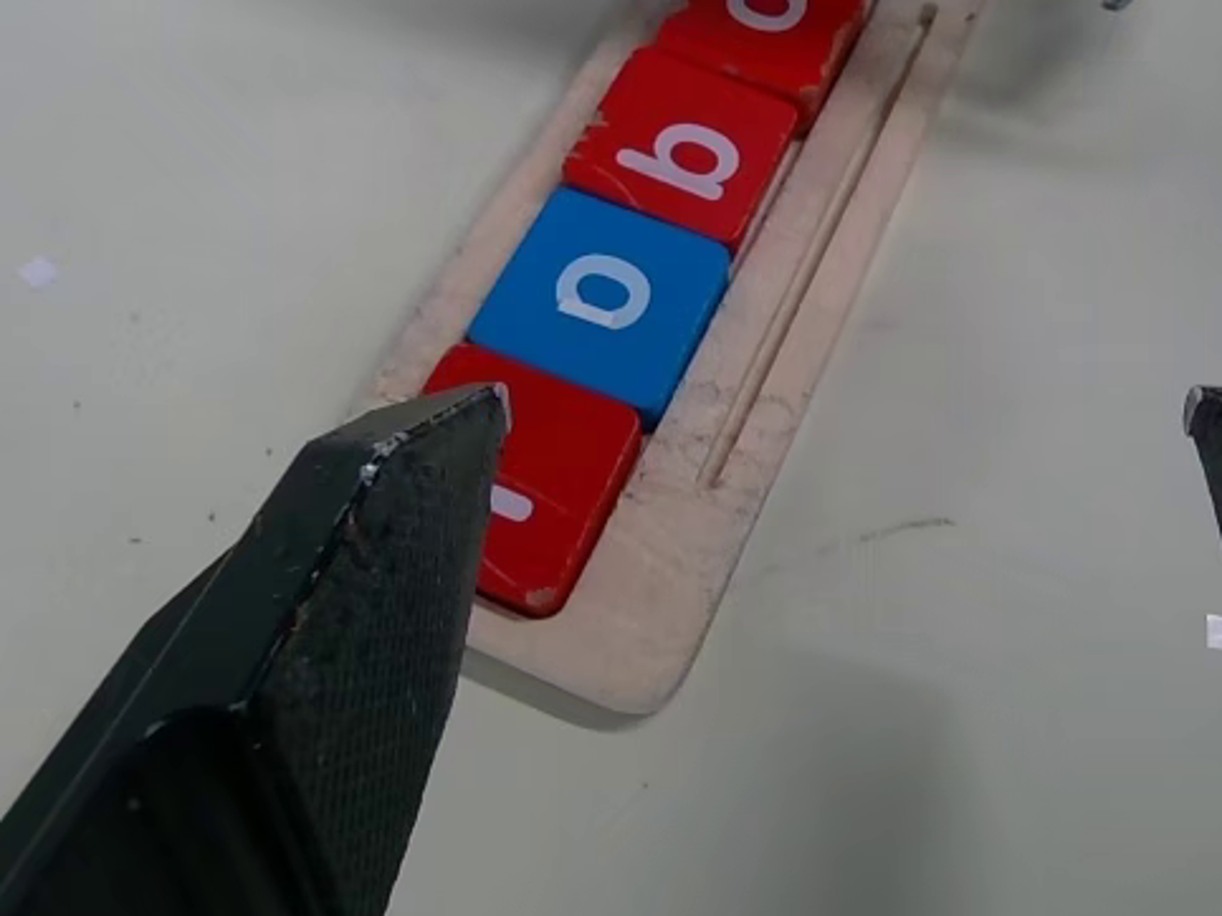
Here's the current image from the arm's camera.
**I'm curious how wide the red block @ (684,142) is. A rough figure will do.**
In reality, the red block @ (684,142) is 3 centimeters wide.

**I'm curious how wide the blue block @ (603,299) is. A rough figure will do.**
In reality, the blue block @ (603,299) is 3 centimeters wide.

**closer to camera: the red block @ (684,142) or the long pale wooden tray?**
Depth-wise, of the red block @ (684,142) and the long pale wooden tray, the nearer is the long pale wooden tray.

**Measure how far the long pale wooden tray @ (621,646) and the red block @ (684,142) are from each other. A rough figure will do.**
The real-world distance between the long pale wooden tray @ (621,646) and the red block @ (684,142) is approximately 8 centimeters.

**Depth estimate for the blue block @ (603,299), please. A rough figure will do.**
Seen from the camera, the blue block @ (603,299) lies at a depth of 15 centimeters.

